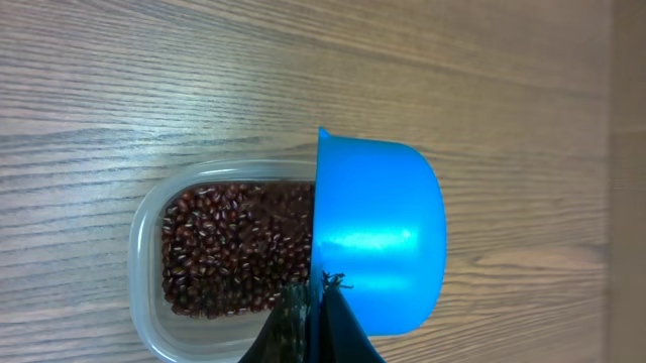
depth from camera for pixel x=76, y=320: 21.6 centimeters.
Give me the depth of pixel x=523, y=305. 39.9 centimeters.
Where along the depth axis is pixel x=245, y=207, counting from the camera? 21.7 centimeters.
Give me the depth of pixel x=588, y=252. 45.5 centimeters.
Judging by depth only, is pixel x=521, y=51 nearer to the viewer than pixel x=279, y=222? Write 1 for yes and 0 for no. 0
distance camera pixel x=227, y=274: 21.4 centimeters.
